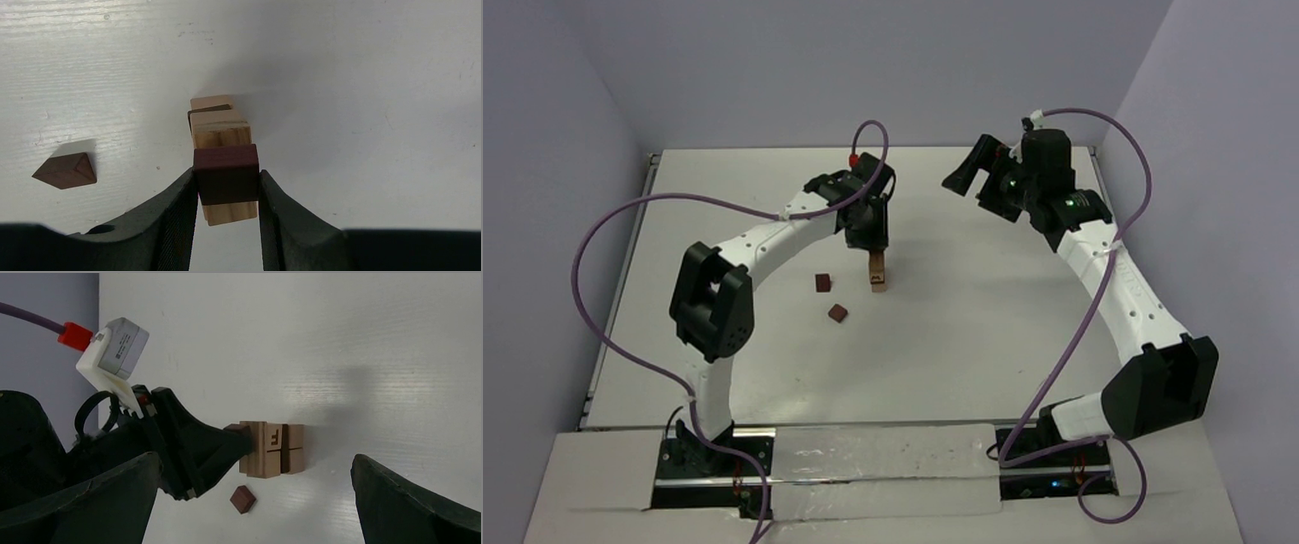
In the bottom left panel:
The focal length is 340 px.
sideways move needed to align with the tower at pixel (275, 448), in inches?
right 0.6 in
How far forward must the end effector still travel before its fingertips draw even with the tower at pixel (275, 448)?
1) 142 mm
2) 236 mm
1) 142 mm
